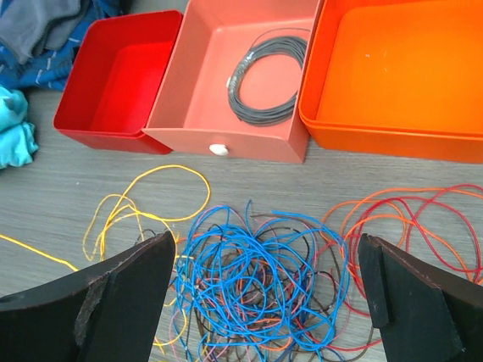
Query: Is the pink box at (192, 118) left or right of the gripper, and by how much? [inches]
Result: Left by 4.2 in.
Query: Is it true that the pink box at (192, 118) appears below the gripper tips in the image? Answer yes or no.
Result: No.
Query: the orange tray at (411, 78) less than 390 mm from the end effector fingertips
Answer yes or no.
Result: Yes.
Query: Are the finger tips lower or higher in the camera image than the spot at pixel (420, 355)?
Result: Higher.
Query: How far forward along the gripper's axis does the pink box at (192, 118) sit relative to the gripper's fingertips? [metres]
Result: ~0.290 m.
